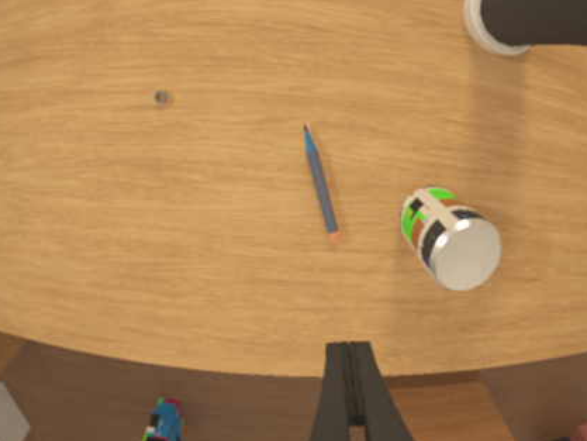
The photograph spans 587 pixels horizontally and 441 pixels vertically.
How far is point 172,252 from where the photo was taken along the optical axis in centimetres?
40.5

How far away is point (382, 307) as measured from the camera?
1.422ft

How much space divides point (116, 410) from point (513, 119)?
206.7 centimetres

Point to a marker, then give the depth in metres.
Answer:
(321,188), 0.363 metres

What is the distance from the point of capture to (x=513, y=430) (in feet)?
5.572

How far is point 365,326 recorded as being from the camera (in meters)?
0.444

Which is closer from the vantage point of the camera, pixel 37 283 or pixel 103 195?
pixel 103 195

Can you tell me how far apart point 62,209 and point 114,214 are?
0.262 ft

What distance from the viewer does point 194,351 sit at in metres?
0.462

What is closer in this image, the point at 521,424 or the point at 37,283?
the point at 37,283

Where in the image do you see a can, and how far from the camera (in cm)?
[449,238], 27.7 cm

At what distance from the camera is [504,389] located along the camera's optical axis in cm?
152.0

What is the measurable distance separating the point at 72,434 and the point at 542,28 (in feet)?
8.894

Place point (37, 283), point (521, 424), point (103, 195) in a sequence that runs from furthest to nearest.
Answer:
point (521, 424) → point (37, 283) → point (103, 195)

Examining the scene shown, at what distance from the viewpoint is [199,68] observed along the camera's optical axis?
32.9 centimetres

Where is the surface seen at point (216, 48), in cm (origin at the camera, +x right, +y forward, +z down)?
(-8.0, 32.2, -17.2)

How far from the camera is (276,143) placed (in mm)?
358

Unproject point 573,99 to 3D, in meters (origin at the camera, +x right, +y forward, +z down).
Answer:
(0.349, 0.327, -0.157)

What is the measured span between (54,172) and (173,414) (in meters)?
1.450
